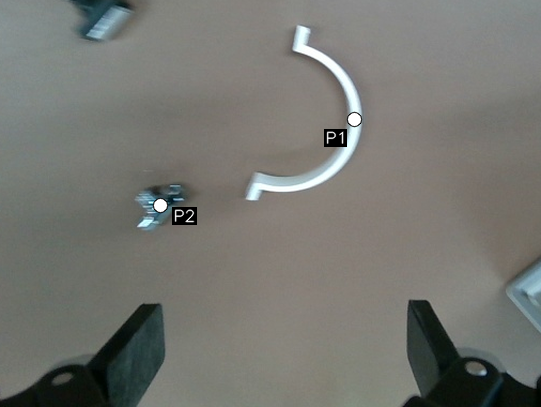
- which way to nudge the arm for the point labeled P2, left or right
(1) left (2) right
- (1)
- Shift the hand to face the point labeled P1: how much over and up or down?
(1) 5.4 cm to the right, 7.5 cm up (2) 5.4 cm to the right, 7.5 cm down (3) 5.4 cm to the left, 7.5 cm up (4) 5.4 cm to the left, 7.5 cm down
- (1)
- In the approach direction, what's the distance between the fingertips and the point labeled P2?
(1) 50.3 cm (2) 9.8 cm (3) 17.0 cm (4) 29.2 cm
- (4)
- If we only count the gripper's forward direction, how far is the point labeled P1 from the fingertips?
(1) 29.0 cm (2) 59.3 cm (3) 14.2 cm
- (1)
